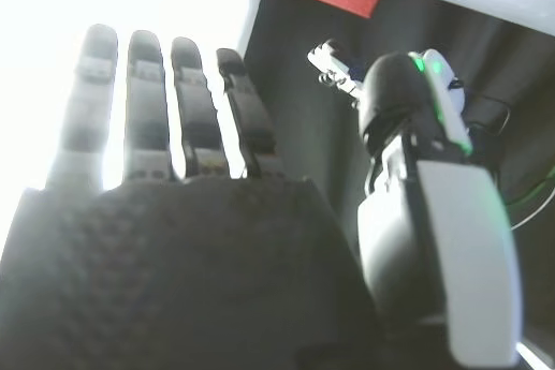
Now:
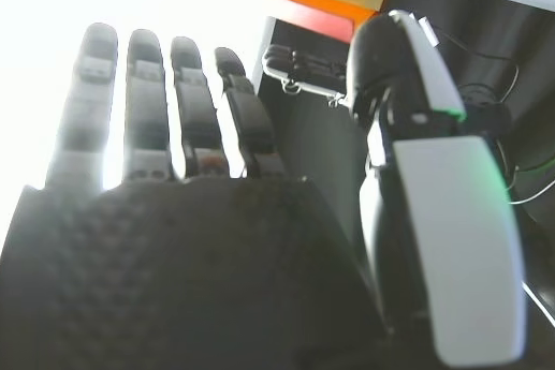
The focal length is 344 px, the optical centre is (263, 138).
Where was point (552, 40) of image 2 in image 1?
[518, 54]
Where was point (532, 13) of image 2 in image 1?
[501, 26]
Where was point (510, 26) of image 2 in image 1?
[480, 39]
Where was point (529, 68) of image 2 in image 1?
[496, 80]
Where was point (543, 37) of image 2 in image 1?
[511, 51]
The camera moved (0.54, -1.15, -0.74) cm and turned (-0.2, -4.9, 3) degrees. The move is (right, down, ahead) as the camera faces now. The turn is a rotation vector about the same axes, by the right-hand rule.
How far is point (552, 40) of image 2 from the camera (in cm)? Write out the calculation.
Same point in image 1: (518, 54)
Lens distortion: too large to triangulate
Depth by eye: about 68.6 cm
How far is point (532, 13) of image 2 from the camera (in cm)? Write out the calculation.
Same point in image 1: (501, 26)
Lens distortion: too large to triangulate
Depth by eye: about 69.7 cm
